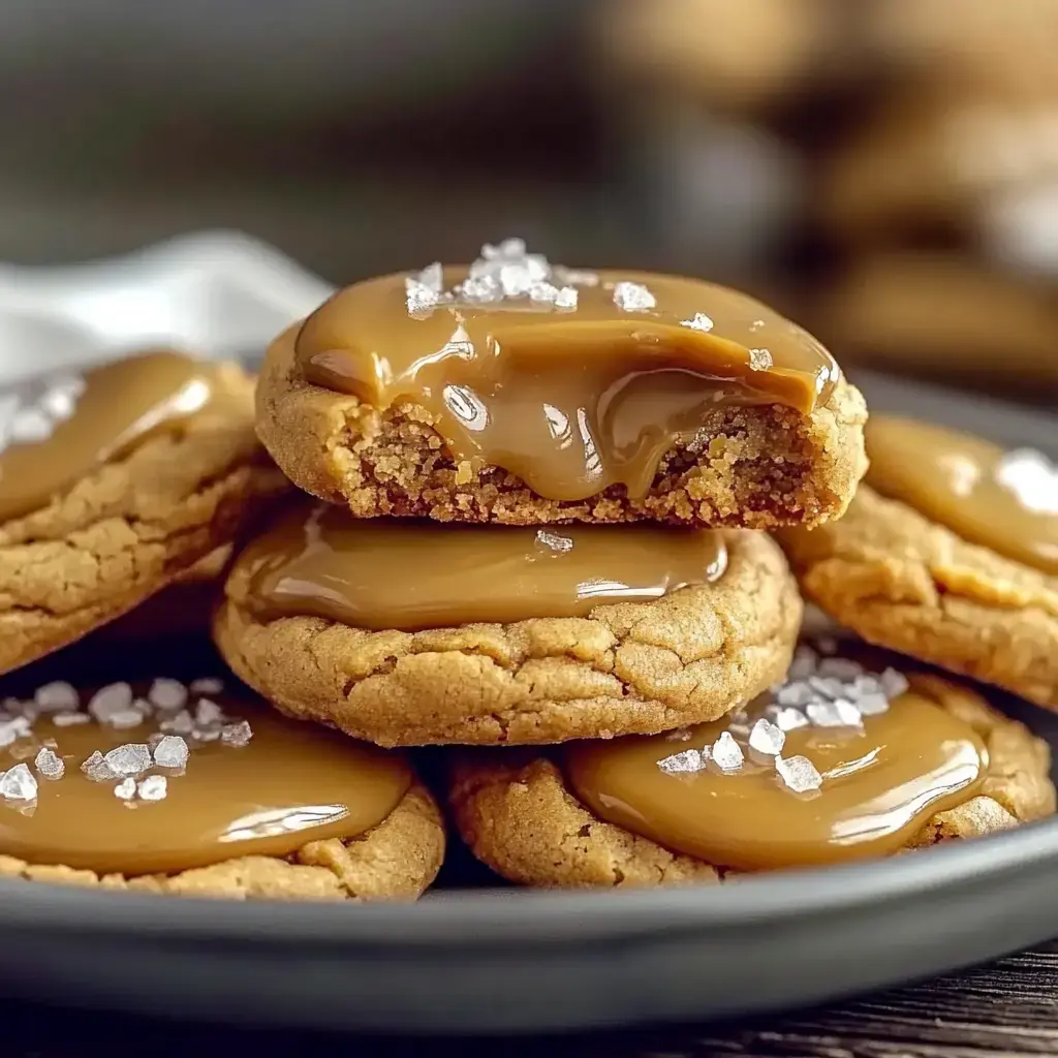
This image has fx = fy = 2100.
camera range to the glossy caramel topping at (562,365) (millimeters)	239
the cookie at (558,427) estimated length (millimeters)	69
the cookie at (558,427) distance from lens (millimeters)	240
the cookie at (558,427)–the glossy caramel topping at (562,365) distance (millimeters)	7
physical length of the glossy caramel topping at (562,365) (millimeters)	61
